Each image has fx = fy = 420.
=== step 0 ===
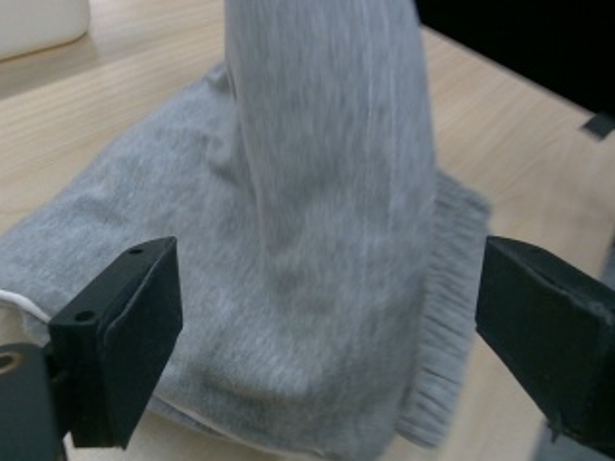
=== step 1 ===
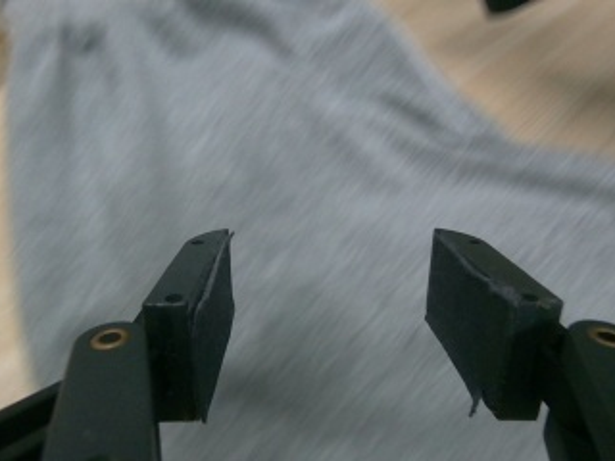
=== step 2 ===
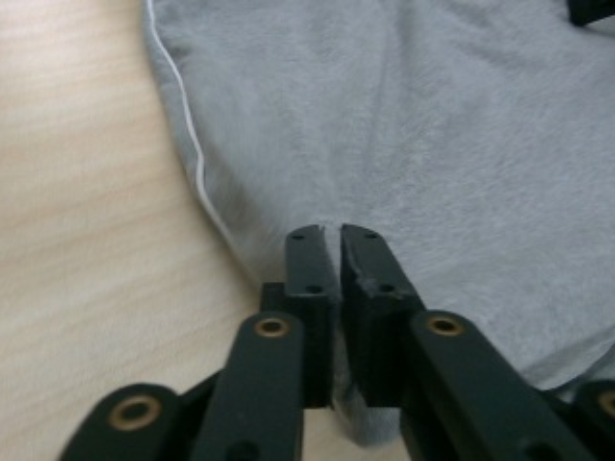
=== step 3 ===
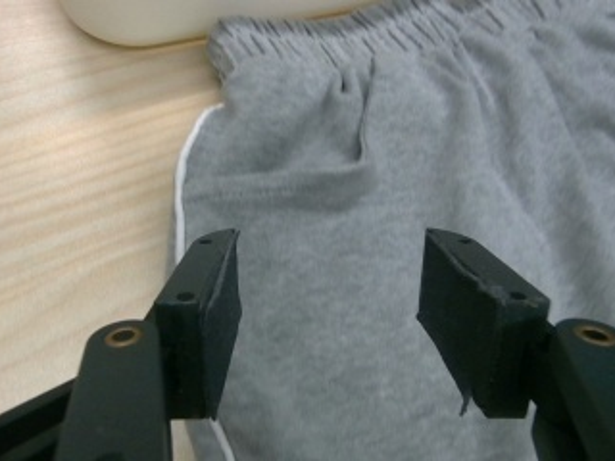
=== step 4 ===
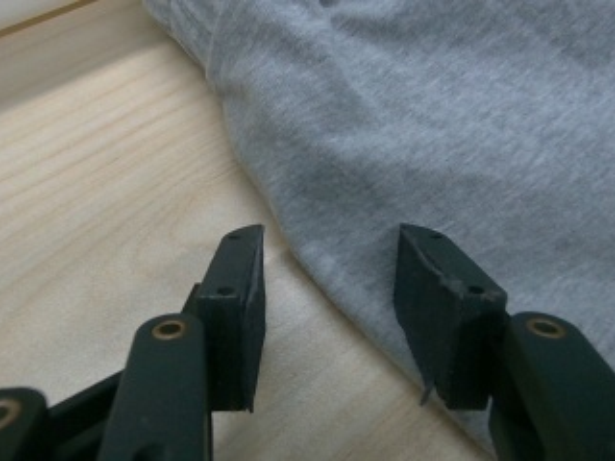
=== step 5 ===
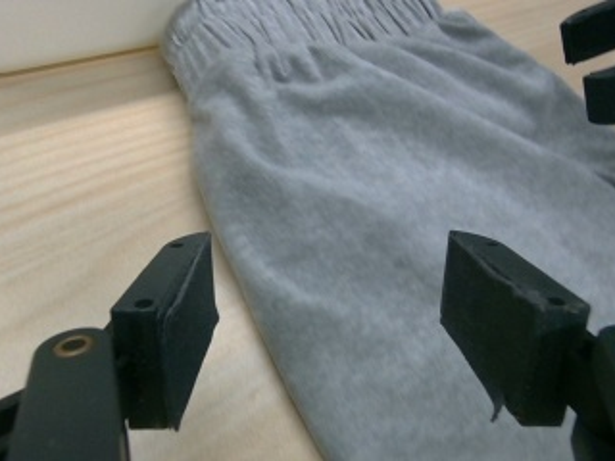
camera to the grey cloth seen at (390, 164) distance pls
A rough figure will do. ~19 cm.
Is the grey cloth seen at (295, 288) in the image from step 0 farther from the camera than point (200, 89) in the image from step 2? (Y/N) N.
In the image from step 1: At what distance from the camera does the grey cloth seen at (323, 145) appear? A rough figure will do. ~20 cm.
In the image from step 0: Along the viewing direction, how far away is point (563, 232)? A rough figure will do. ~28 cm.
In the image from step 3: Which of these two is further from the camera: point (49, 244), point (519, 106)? Point (519, 106).
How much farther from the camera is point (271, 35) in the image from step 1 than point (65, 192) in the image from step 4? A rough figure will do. 12 cm.
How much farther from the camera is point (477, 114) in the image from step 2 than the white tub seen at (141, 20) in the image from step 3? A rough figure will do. 7 cm.
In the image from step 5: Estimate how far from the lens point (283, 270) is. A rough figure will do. ~15 cm.
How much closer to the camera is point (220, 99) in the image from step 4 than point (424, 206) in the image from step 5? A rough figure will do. 4 cm.
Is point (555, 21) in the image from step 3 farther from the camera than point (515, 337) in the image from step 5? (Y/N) Y.
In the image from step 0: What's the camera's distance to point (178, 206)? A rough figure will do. ~21 cm.
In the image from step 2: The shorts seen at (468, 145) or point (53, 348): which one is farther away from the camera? The shorts seen at (468, 145).
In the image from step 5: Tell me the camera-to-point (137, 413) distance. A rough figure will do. ~7 cm.
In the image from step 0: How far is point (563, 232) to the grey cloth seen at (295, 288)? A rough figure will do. ~22 cm.
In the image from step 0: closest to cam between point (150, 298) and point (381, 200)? Point (150, 298).
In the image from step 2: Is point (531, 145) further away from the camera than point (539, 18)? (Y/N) N.
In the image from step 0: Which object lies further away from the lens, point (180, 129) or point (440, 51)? Point (440, 51).
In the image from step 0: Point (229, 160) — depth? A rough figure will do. ~23 cm.
